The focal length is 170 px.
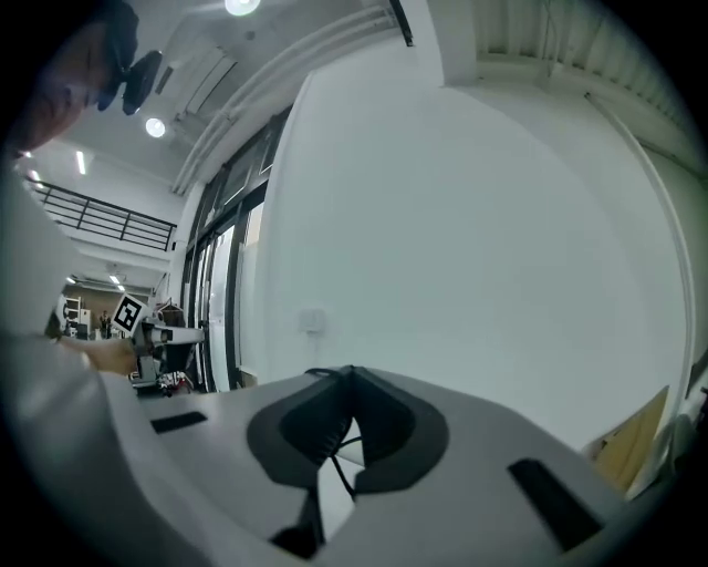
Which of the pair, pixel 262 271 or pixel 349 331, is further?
pixel 262 271

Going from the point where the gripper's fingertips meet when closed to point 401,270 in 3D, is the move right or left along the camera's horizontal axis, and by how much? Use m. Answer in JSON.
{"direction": "right", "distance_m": 0.149}

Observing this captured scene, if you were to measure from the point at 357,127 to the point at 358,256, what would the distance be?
74.6cm

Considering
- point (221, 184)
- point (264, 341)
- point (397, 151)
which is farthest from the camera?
point (221, 184)

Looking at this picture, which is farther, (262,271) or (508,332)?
(262,271)

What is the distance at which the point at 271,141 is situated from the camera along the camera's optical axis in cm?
191.8

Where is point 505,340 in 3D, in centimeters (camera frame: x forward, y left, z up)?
(35.3, -41.0, -16.6)

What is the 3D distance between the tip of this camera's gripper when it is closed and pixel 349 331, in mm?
462

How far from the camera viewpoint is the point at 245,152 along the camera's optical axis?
2415 mm

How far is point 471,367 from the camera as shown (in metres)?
0.379

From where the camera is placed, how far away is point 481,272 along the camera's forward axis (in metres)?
0.410

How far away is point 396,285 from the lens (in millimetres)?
511

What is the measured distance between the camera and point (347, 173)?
2.214 ft

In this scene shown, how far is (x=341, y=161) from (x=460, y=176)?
0.543 m

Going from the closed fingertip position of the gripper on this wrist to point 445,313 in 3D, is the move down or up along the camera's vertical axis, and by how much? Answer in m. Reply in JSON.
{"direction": "down", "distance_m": 0.043}

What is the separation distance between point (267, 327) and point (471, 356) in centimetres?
80.5

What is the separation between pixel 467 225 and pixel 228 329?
6.127ft

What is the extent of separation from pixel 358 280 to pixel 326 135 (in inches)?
36.10

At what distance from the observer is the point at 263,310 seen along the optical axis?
72.6 centimetres

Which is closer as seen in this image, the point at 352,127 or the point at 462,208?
the point at 462,208

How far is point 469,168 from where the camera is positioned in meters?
0.455

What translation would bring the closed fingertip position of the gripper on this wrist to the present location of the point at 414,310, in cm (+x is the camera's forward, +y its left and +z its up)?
(37.0, -18.1, -3.7)

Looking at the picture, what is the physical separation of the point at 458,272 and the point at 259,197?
1933 mm

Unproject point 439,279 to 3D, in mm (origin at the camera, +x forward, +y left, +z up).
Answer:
(459, -246, 2)

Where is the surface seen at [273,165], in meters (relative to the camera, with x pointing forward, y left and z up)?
(0.941, 0.561, 0.785)

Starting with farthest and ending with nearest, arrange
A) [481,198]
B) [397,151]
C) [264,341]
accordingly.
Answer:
[264,341] → [397,151] → [481,198]

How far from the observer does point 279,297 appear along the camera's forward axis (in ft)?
2.354
